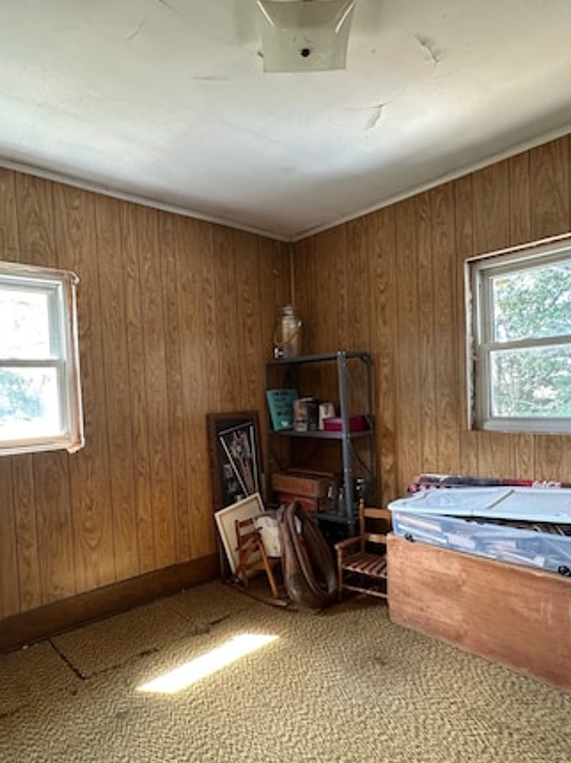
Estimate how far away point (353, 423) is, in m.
2.812
